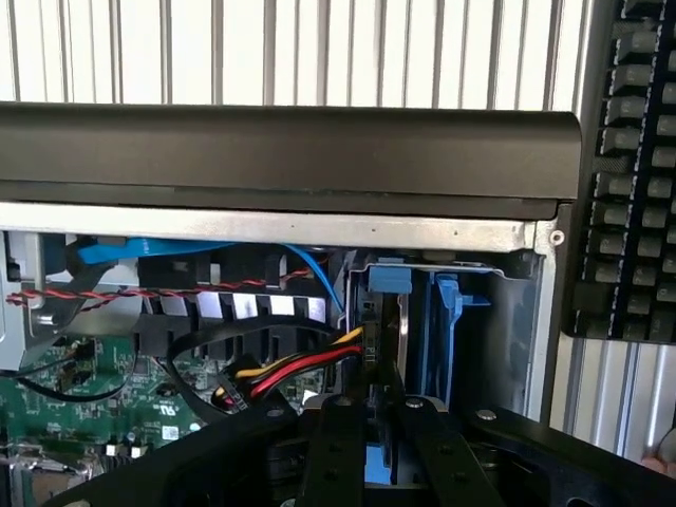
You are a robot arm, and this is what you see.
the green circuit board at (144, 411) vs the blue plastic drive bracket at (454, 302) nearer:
blue plastic drive bracket
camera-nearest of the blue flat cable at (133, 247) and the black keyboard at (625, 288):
blue flat cable
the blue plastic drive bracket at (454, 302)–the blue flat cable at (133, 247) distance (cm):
13.1
